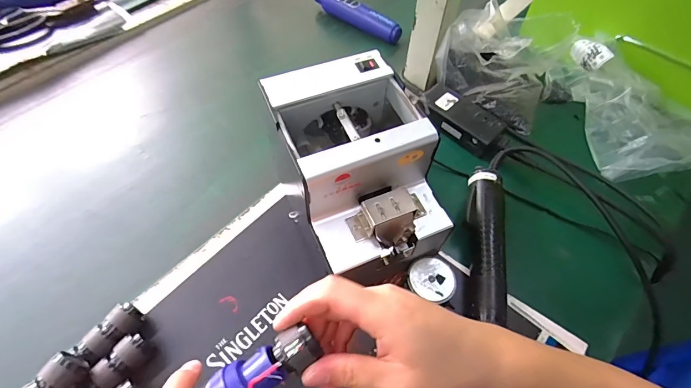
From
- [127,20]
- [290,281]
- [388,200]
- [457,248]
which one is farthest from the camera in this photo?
[127,20]

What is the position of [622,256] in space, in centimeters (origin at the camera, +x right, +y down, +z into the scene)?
(30.1, 6.8, 40.6)

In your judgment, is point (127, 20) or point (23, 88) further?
point (127, 20)

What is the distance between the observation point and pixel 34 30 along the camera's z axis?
610 mm

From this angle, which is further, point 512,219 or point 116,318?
point 512,219

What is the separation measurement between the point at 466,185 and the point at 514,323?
0.16 meters

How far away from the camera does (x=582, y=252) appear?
1.370 ft

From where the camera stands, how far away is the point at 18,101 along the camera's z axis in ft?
1.73

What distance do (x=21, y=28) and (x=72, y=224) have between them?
0.39 m

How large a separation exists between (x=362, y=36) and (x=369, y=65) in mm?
321

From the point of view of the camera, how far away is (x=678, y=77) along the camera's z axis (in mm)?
507

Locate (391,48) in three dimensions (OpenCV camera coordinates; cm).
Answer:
(7.7, -24.4, 62.6)

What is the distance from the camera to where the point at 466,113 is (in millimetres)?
490

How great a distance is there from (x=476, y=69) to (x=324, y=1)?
1.031ft

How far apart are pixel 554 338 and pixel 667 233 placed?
19.7cm

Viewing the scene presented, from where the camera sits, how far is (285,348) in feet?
0.79

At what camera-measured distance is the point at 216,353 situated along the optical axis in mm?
354

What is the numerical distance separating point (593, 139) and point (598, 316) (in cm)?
22.8

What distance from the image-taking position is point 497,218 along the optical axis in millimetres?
408

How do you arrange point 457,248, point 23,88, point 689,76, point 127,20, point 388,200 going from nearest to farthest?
point 388,200
point 457,248
point 689,76
point 23,88
point 127,20

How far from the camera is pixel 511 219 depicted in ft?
1.48

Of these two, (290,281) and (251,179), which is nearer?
(290,281)

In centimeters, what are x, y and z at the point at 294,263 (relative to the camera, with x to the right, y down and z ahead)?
(-5.4, 7.3, 39.5)
